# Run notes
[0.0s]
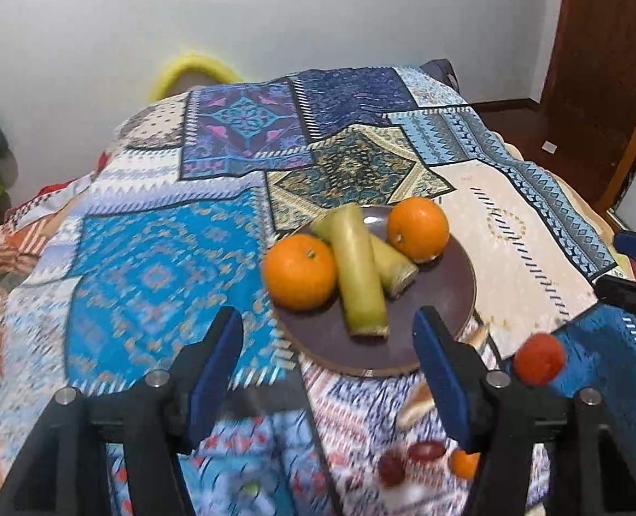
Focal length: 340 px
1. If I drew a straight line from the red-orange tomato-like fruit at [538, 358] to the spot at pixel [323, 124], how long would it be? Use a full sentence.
The red-orange tomato-like fruit at [538, 358] and the spot at pixel [323, 124] are 46.3 cm apart.
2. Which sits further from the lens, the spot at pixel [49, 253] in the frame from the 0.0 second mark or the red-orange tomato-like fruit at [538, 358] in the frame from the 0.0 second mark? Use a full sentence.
Checking the red-orange tomato-like fruit at [538, 358] in the frame from the 0.0 second mark against the spot at pixel [49, 253] in the frame from the 0.0 second mark, the farther from the camera turns out to be the spot at pixel [49, 253] in the frame from the 0.0 second mark.
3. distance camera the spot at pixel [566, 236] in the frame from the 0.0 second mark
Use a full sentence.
The spot at pixel [566, 236] in the frame from the 0.0 second mark is at a depth of 34.8 cm.
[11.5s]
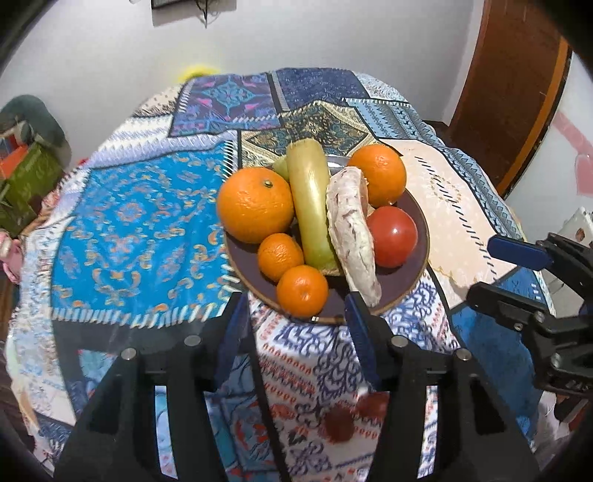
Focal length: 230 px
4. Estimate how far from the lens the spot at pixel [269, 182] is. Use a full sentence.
The photo places the spot at pixel [269, 182] at a depth of 17.3 cm.
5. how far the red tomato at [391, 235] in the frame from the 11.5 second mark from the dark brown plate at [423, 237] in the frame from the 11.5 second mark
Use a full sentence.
Taking depth into account, the red tomato at [391, 235] in the frame from the 11.5 second mark and the dark brown plate at [423, 237] in the frame from the 11.5 second mark are 5.5 cm apart.
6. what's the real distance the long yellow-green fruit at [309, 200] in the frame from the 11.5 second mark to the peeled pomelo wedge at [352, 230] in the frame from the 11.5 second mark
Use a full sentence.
The distance separating the long yellow-green fruit at [309, 200] in the frame from the 11.5 second mark and the peeled pomelo wedge at [352, 230] in the frame from the 11.5 second mark is roughly 4.6 cm.
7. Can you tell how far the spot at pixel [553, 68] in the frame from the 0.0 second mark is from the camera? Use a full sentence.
The photo places the spot at pixel [553, 68] in the frame from the 0.0 second mark at a depth of 147.3 cm.
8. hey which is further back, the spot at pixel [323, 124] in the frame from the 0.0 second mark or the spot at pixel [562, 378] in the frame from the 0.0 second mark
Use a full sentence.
Of the spot at pixel [323, 124] in the frame from the 0.0 second mark and the spot at pixel [562, 378] in the frame from the 0.0 second mark, the more remote from the camera is the spot at pixel [323, 124] in the frame from the 0.0 second mark.
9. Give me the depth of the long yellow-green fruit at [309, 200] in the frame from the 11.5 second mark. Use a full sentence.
The long yellow-green fruit at [309, 200] in the frame from the 11.5 second mark is at a depth of 16.7 cm.
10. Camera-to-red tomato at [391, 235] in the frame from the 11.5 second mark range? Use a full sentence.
From the lens, the red tomato at [391, 235] in the frame from the 11.5 second mark is about 16.4 cm away.
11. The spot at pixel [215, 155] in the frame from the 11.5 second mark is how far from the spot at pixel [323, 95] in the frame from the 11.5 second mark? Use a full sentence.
The spot at pixel [323, 95] in the frame from the 11.5 second mark and the spot at pixel [215, 155] in the frame from the 11.5 second mark are 25.5 cm apart.
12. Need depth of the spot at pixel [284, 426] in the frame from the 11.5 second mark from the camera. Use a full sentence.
The camera is separated from the spot at pixel [284, 426] in the frame from the 11.5 second mark by 11.6 cm.
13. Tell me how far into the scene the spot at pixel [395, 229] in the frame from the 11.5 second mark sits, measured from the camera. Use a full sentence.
The depth of the spot at pixel [395, 229] in the frame from the 11.5 second mark is 16.4 cm.
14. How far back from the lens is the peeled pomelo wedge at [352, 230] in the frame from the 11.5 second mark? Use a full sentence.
The z-distance from the camera to the peeled pomelo wedge at [352, 230] in the frame from the 11.5 second mark is 13.7 cm.
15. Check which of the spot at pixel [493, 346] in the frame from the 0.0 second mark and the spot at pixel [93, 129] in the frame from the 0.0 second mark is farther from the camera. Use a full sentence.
Measured from the camera, the farther of the spot at pixel [493, 346] in the frame from the 0.0 second mark and the spot at pixel [93, 129] in the frame from the 0.0 second mark is the spot at pixel [93, 129] in the frame from the 0.0 second mark.
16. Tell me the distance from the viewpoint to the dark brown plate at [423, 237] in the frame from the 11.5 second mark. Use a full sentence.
The distance from the camera to the dark brown plate at [423, 237] in the frame from the 11.5 second mark comes out to 19.2 cm.
